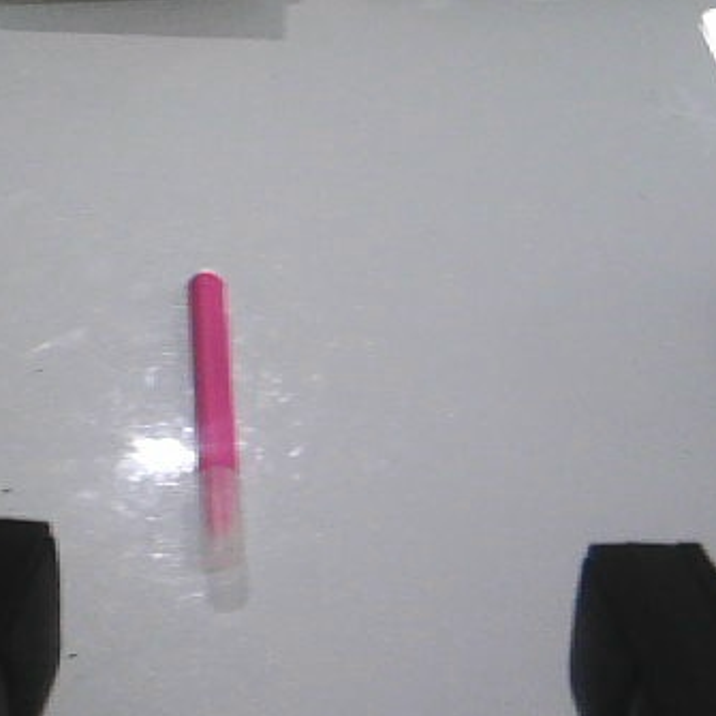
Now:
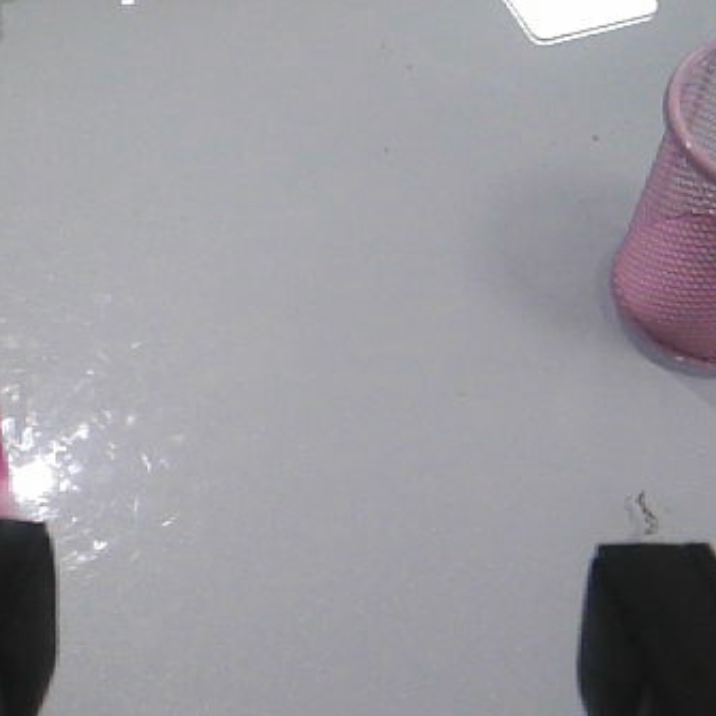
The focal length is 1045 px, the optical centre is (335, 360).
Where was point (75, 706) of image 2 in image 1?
[271, 677]
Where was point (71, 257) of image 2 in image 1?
[318, 252]
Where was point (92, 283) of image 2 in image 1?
[335, 280]
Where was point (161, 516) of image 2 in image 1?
[372, 514]
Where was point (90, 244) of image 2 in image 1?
[338, 243]
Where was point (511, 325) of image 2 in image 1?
out of view
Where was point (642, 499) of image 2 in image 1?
out of view
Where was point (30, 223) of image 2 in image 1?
[285, 214]
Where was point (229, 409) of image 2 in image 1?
[450, 424]
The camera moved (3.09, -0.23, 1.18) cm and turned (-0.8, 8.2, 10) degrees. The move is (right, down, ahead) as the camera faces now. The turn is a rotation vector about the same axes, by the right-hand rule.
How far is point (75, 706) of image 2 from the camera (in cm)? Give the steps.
Same point in image 1: (271, 677)
Lens distortion: small
Without the rotation = (271, 677) rotated by (0.8, -8.2, -10) degrees = (176, 685)
Parallax in x = 176 - 75 = 101 px
Pixels from centre = 176 - 335 = -159 px
Depth = (focal length × move right - pixels from centre × move ahead) / parallax = (1045 × 3.09 - (-159) × 1.18) / 101 = (3229.05 - (-187.62)) / 101 = 3416.67 / 101 = 33.8 cm
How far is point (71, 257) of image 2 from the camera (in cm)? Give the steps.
Same point in image 1: (318, 252)
Lens distortion: small
Without the rotation = (318, 252) rotated by (0.8, -8.2, -10) degrees = (147, 254)
Parallax in x = 147 - 71 = 76 px
Pixels from centre = 147 - 335 = -188 px
Depth = (focal length × move right - pixels from centre × move ahead) / parallax = (1045 × 3.09 - (-188) × 1.18) / 76 = (3229.05 - (-221.84)) / 76 = 3450.89 / 76 = 45.4 cm
